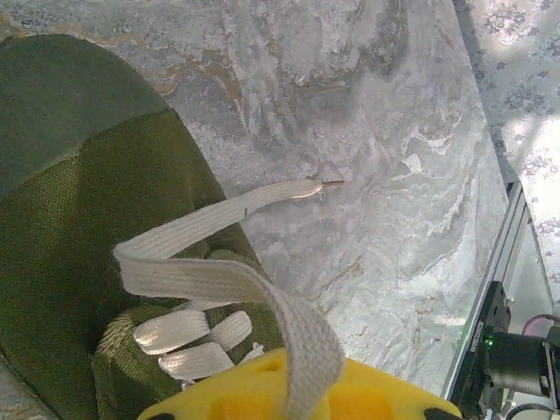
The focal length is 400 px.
Operator: Need the camera-distance difference: the point at (46, 72) minus the point at (312, 368). (in inches)
Robot: The gap is 2.5 inches.
Operator: Need the camera-distance difference: the point at (430, 246) minus the point at (203, 246). (in inches)
Robot: The gap is 9.2 inches.
Operator: Need the camera-distance difference: the point at (416, 69) minus the point at (76, 107). (in inches)
Robot: The gap is 10.4 inches.
Operator: Give me the direct distance from the point at (203, 246) to the point at (76, 107). (in inches)
Robot: Approximately 2.6 inches.
Operator: Is it more than 5 inches from the camera to the point at (242, 39)?
Robot: Yep
Operator: If you measured straight from the point at (312, 368) to the point at (430, 246) with a ruler, what would you get, in inches?
Robot: Roughly 14.1 inches.
